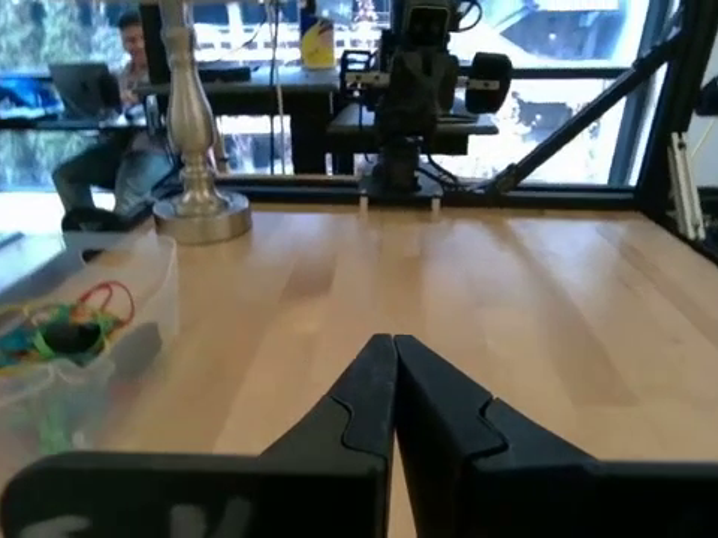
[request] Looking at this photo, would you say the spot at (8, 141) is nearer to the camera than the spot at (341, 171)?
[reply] No
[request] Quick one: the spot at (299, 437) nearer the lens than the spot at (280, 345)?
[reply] Yes
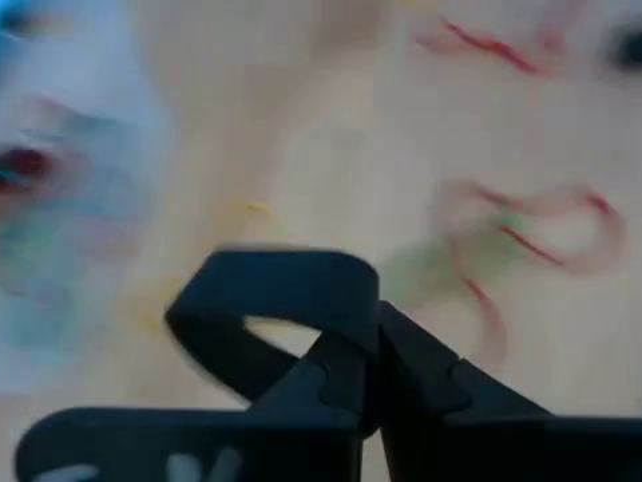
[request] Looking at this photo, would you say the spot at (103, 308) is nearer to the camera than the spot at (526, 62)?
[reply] Yes
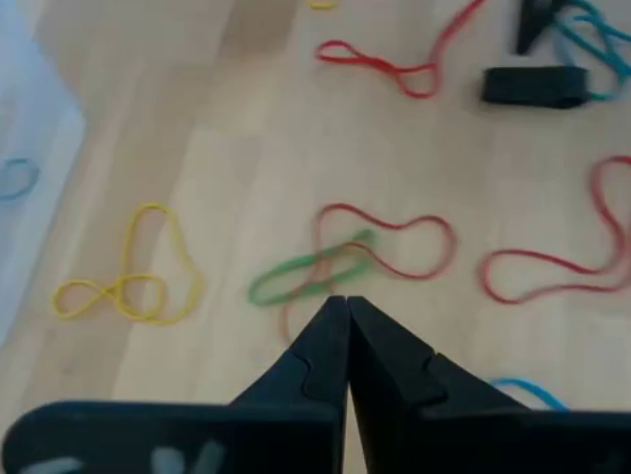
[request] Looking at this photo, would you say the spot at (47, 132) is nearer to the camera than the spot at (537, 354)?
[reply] No
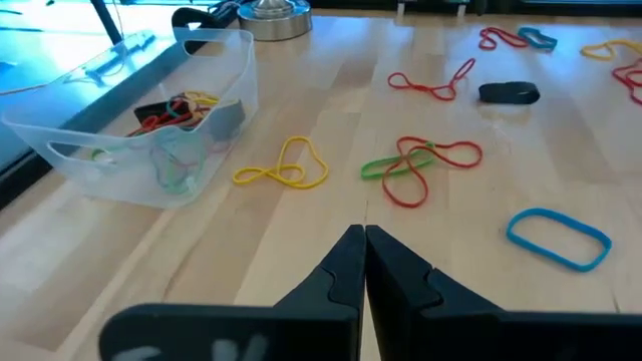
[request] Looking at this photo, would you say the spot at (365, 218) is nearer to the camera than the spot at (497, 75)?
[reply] Yes
